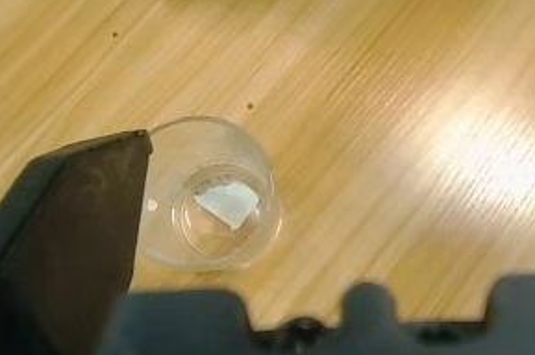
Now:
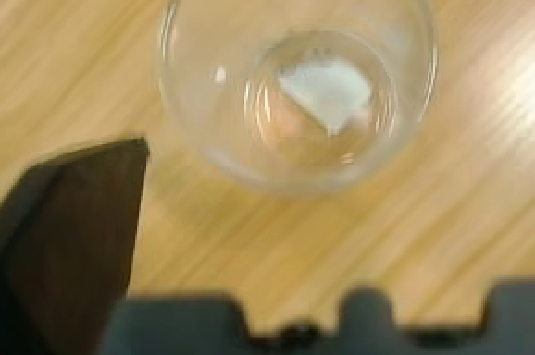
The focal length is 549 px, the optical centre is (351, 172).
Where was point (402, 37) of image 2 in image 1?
[276, 162]
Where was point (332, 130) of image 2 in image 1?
[234, 227]
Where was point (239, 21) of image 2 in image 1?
[165, 163]
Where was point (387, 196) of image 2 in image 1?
[276, 268]
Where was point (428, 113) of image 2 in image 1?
[298, 209]
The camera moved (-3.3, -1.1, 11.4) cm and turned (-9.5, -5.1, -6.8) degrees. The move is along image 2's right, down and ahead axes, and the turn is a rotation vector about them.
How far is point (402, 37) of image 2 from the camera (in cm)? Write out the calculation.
In image 1: (276, 162)
Lens distortion: small
With the camera's turn undone = (276, 162) rotated by (9.5, 5.1, 6.8) degrees = (332, 64)
Disparity in x = 332 - 402 = -70 px
Pixels from centre = 332 - 351 = -19 px
Depth = (focal length * move right - pixels from centre * move ahead) / disparity = (549 * (-3.3) - (-19) * 11.4) / (-70) = (-1811.7 - (-216.6)) / (-70) = -1595.1 / (-70) = 22.8 cm
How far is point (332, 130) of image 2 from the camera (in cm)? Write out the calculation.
In image 1: (234, 227)
Lens distortion: small
With the camera's turn undone = (234, 227) rotated by (9.5, 5.1, 6.8) degrees = (284, 125)
Disparity in x = 284 - 332 = -48 px
Pixels from centre = 284 - 351 = -67 px
Depth = (focal length * move right - pixels from centre * move ahead) / disparity = (549 * (-3.3) - (-67) * 11.4) / (-48) = (-1811.7 - (-763.8)) / (-48) = -1047.9 / (-48) = 21.8 cm
